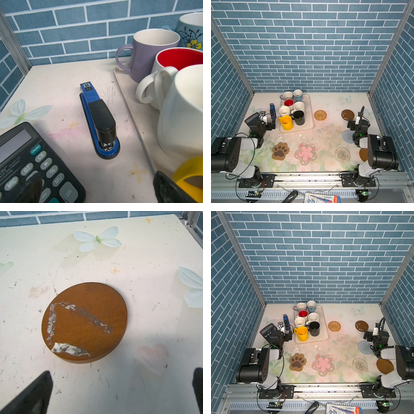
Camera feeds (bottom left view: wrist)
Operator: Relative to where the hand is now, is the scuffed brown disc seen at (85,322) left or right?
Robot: Left
